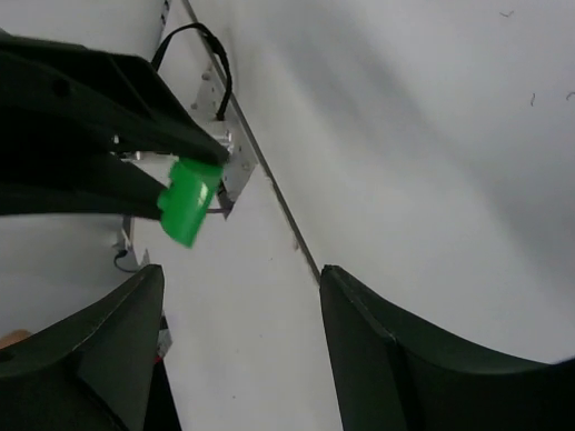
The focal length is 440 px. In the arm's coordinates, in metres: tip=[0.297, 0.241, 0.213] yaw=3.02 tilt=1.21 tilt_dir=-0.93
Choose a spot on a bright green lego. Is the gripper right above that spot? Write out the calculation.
Bright green lego: at (186, 201)
Going straight down, the gripper lands at: (573, 223)
Gap right in the picture ≈ -0.052 m
Gap up in the picture ≈ 0.021 m
Picture right, in the arm's axes = (cos(yaw), sin(yaw)) = (cos(3.02), sin(3.02)) = (-0.993, 0.121)
Picture up, in the arm's axes = (-sin(yaw), cos(yaw)) = (-0.121, -0.993)
Move = gap right · picture right + gap up · picture up = -0.052 · (-0.993, 0.121) + 0.021 · (-0.121, -0.993) = (0.049, -0.027) m
Target = tip + move = (0.297, 0.241) + (0.049, -0.027) = (0.346, 0.214) m
Distance to move = √(0.049² + (-0.027)²) = 0.056 m
Lined up (within 0.02 m)? 0.056 ≥ 0.02, so no
